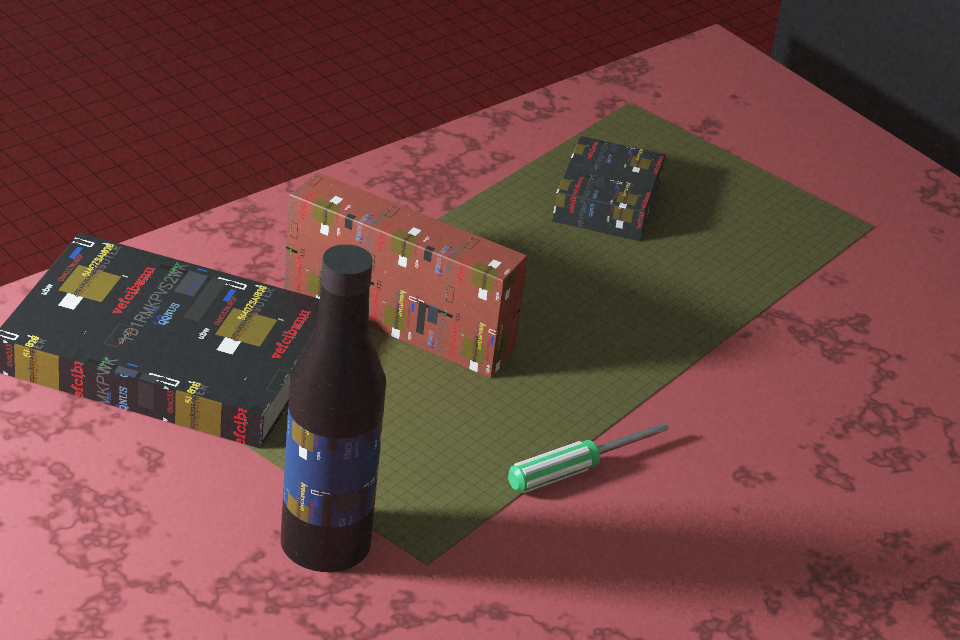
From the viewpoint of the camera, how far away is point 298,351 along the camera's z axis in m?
1.59

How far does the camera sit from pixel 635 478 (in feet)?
5.13

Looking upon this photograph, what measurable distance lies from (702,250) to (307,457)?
1.637 feet

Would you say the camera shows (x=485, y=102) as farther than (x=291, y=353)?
Yes

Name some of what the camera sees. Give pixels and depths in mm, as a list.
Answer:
- screwdriver (568, 460): 1544 mm

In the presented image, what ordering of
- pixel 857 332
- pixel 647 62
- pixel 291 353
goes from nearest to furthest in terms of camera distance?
pixel 291 353 → pixel 857 332 → pixel 647 62

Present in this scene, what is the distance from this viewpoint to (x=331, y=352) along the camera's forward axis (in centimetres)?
136.6

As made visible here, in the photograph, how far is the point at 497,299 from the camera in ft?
5.22

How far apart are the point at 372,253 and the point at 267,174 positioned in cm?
154.1

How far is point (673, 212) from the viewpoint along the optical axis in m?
1.83

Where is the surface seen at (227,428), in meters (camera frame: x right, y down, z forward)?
(-0.174, 0.075, 1.547)

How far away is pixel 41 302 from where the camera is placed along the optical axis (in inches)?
63.16

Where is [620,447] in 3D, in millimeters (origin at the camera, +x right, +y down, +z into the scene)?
(99, 90, 1589)

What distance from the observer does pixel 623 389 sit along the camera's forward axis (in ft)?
5.38

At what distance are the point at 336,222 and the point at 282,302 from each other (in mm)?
70

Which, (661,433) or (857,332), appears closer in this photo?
(661,433)

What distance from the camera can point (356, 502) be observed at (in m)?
1.43

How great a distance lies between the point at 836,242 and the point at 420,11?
5.976 feet
